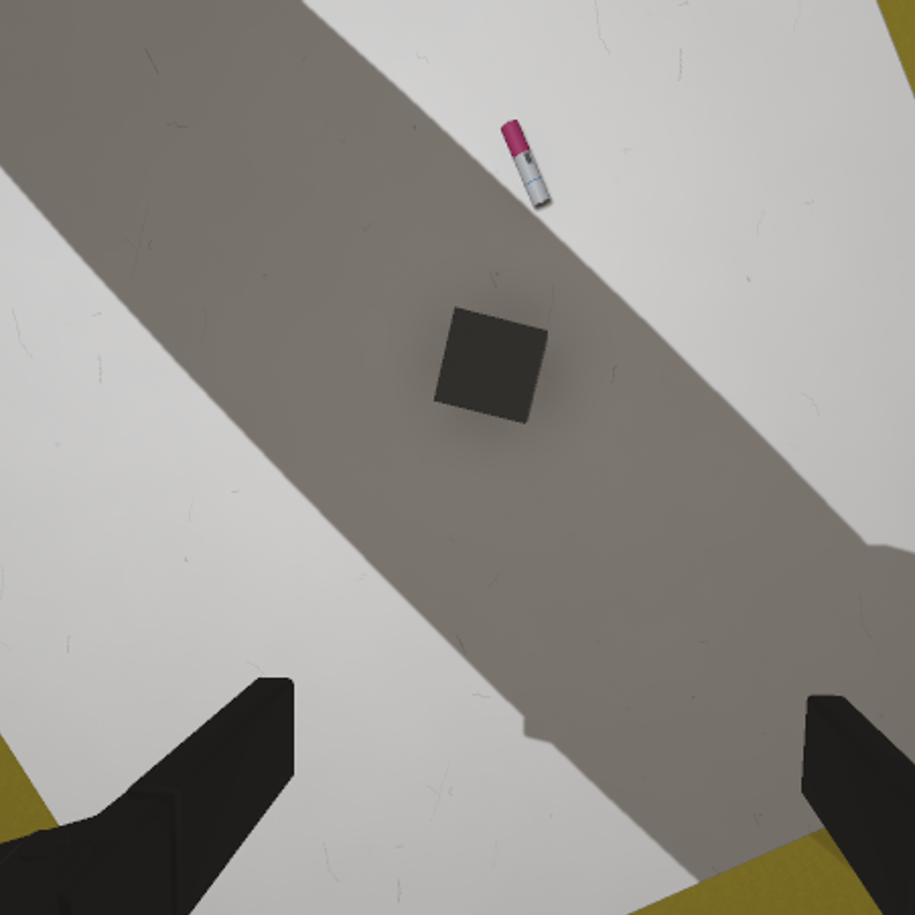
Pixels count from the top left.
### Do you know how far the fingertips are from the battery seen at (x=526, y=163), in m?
My estimate: 0.32m.

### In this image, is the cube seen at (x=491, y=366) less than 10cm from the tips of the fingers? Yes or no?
No.

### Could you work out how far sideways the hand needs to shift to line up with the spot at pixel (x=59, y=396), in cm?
Probably 28cm left.

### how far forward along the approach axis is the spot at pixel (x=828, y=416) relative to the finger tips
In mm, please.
Something like 272mm.

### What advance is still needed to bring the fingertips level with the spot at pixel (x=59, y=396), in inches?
11in along the approach axis.

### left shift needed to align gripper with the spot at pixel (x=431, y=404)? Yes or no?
Yes.

